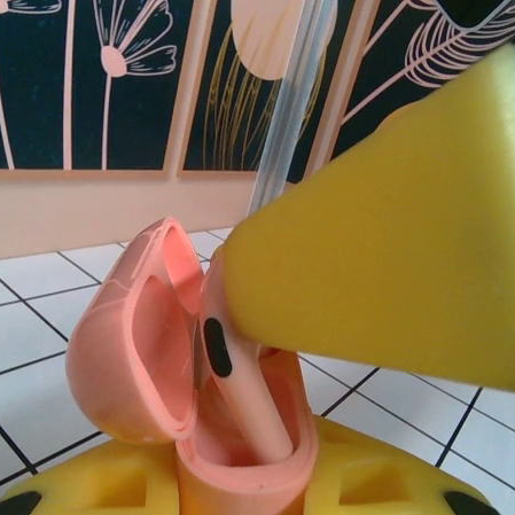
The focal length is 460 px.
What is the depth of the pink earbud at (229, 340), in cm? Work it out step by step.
Physical size ≈ 2.9 cm
Edge pixels: (207, 273), (271, 464)
Size in the image = √((271 − 207)² + (464 − 273)²) = 201 px
Depth = focal length × physical size / size in the image = 460 × 2.9 / 201 = 6.6 cm
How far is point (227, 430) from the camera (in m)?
0.069
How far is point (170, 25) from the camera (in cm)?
59.2
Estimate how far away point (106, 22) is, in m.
0.525
